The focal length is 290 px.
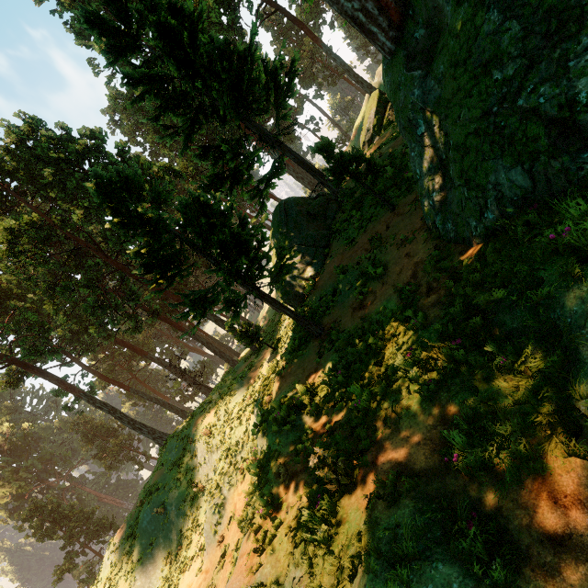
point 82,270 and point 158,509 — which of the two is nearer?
point 158,509

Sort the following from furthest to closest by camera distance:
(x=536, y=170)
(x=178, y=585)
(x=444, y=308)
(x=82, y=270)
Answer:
1. (x=82, y=270)
2. (x=178, y=585)
3. (x=444, y=308)
4. (x=536, y=170)

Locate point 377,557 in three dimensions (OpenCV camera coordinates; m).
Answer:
(0.97, 3.07, 3.43)

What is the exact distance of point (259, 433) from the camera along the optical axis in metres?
8.43

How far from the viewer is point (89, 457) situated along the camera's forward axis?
72938mm

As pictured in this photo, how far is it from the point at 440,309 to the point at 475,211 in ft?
6.61

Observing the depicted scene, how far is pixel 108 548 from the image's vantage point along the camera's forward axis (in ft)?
71.0

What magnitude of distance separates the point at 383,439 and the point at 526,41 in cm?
646

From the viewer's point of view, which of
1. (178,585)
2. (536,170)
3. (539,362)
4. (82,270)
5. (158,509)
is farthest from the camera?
(82,270)

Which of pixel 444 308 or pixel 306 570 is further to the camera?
pixel 444 308

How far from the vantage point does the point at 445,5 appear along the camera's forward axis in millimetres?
6480

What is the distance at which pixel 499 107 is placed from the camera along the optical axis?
15.8 feet

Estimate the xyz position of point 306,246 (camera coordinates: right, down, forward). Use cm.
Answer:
(61, -232, 1441)

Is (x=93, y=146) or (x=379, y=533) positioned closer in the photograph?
(x=379, y=533)

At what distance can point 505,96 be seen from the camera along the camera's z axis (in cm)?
466

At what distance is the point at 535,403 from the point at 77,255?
101ft

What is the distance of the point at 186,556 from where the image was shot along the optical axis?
52.5 ft

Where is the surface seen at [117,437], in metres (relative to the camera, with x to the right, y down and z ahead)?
(-34.04, 27.68, 56.59)

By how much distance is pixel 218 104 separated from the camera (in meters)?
13.7

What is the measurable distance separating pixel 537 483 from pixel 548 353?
1446 millimetres

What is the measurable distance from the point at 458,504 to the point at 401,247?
690cm

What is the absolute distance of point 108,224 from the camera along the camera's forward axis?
8.39 meters

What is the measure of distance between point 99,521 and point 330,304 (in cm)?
6144
